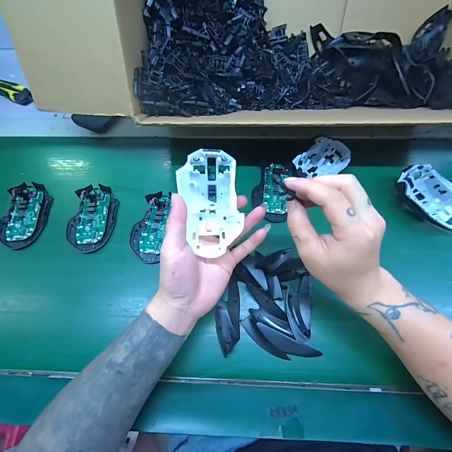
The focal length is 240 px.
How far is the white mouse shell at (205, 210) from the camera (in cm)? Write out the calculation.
Endpoints: (201, 149), (218, 257)
Actual size ≈ 12.4 cm
Size in the image = √((218 − 201)² + (257 − 149)²) = 109 px
Distance = focal length × actual size / size in the image = 240 × 12.4 / 109 = 27.3 cm
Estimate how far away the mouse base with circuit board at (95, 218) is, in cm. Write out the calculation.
Endpoints: (101, 184), (84, 253)
Actual size ≈ 11.7 cm
Size in the image = √((101 − 84)² + (253 − 184)²) = 71 px
Distance = focal length × actual size / size in the image = 240 × 11.7 / 71 = 39.5 cm
